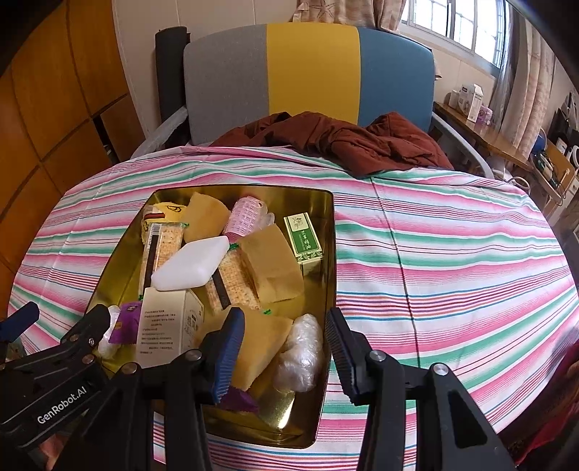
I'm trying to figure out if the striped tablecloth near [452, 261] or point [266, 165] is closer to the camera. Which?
The striped tablecloth near [452, 261]
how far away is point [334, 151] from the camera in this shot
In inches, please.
~14.8 inches
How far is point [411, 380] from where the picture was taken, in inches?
~2.5 inches
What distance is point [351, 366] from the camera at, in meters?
~0.070 meters
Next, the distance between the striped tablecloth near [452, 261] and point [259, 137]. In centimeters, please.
~48.5 centimeters
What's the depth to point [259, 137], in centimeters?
~48.9 centimeters
